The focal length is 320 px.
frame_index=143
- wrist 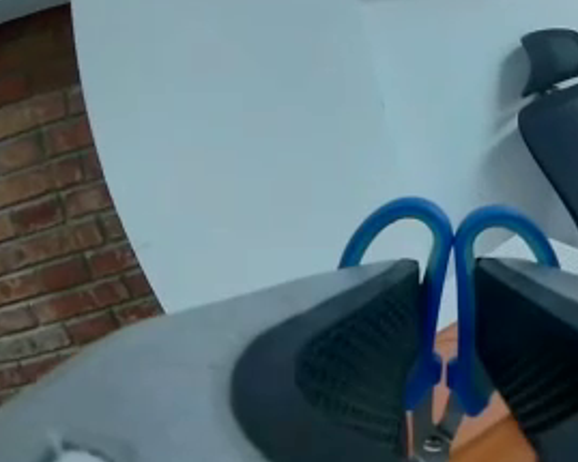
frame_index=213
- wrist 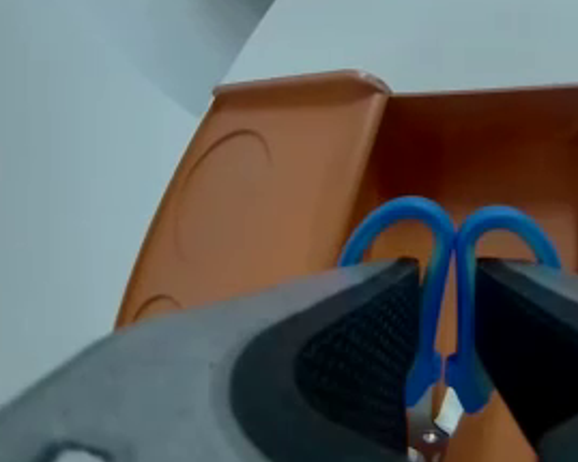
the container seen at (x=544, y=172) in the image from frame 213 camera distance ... 5.2 inches
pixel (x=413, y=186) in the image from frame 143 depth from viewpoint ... 28.6 inches
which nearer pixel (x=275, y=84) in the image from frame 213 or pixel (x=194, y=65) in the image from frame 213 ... pixel (x=275, y=84) in the image from frame 213
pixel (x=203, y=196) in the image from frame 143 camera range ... 19.3 inches
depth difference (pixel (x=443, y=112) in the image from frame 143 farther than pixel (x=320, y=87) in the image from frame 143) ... 8.7 inches
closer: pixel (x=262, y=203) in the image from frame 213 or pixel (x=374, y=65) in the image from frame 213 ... pixel (x=262, y=203) in the image from frame 213
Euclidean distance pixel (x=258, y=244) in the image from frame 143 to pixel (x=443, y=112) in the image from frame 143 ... 20.2 inches
